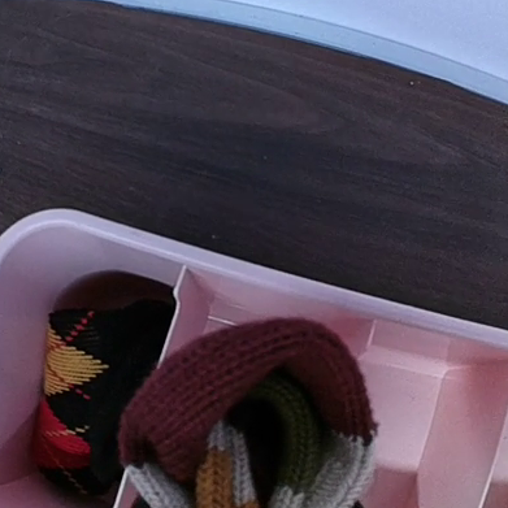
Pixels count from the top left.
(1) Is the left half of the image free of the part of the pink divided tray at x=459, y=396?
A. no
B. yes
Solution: B
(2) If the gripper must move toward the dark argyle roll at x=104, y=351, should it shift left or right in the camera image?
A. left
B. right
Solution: A
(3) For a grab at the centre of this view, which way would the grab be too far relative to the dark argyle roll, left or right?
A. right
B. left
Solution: A
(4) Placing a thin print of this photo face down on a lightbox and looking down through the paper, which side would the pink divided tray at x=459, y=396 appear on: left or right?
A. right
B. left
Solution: B
